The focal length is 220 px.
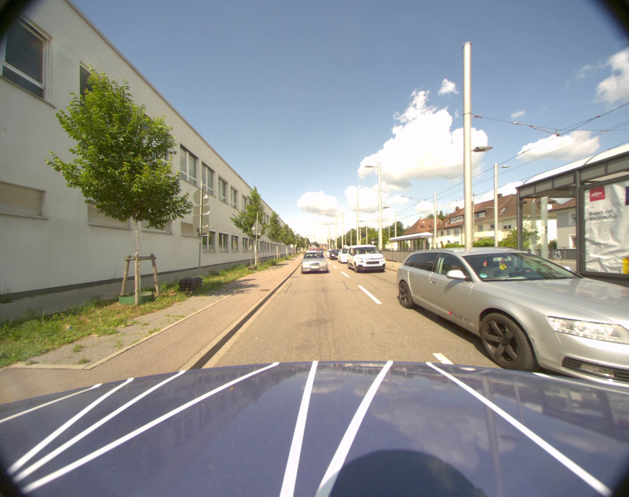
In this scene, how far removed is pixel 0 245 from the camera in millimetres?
5879

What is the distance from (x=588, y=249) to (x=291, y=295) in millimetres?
7679

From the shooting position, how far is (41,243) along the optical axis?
22.3 feet

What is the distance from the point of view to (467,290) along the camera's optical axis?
345cm

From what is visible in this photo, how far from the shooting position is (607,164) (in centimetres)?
418

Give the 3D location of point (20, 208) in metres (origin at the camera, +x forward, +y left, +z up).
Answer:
(6.42, 8.58, 1.24)

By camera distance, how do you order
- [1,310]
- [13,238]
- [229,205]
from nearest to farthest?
[1,310], [13,238], [229,205]

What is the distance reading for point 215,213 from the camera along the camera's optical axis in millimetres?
18942

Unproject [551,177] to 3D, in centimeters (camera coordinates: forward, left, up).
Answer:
(552, -590, 184)

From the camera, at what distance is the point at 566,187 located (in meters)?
4.88

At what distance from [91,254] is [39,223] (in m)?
1.87

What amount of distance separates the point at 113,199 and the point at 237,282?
20.5 feet

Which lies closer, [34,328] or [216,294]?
[34,328]

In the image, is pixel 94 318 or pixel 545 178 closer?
pixel 94 318

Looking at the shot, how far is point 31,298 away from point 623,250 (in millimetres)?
14290

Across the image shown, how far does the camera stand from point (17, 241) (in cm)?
623

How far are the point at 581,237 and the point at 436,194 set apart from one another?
27.8 metres

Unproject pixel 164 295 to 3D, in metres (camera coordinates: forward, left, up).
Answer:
(7.50, 5.13, -1.51)

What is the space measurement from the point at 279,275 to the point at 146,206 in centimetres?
880

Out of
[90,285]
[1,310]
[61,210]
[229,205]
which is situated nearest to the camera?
[1,310]

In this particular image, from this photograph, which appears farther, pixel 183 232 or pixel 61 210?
pixel 183 232

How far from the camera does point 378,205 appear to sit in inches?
767

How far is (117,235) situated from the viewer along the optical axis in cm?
939
